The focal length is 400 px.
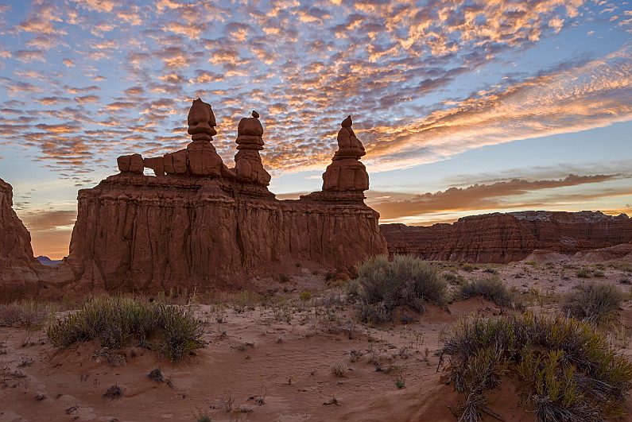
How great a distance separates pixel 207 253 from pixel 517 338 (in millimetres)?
20917

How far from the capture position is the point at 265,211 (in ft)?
95.2

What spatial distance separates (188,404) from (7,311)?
710 centimetres

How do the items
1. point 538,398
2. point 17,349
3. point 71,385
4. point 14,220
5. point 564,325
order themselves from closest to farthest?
point 538,398 < point 564,325 < point 71,385 < point 17,349 < point 14,220

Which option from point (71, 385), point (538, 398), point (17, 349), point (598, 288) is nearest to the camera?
point (538, 398)

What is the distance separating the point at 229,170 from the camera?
2820 centimetres

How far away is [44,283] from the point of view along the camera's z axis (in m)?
20.9

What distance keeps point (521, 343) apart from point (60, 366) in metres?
7.90

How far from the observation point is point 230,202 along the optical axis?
25.8m

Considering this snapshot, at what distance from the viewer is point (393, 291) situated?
44.4 ft

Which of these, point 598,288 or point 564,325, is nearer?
point 564,325

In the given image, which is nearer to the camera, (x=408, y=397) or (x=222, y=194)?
(x=408, y=397)

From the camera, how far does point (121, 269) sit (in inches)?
944

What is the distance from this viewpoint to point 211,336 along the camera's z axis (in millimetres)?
9832

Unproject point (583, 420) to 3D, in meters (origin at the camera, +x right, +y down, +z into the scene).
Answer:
(2.91, 2.29, 4.67)

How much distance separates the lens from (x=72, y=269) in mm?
22622

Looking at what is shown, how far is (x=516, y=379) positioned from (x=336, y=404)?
8.75ft

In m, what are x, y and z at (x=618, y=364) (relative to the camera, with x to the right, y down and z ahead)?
(3.85, 1.95, 5.44)

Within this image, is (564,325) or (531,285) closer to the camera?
(564,325)

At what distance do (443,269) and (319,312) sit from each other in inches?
791

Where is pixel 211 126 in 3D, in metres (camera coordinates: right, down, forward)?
(-7.56, -6.09, 28.13)

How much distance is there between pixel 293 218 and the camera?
31.1m

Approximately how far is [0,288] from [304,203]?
20.1 meters
